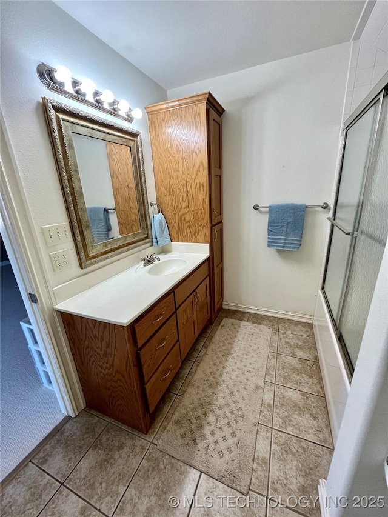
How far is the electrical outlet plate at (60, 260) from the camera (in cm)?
119.8
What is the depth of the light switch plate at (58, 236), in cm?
116.8
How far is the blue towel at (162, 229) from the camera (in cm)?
194.4
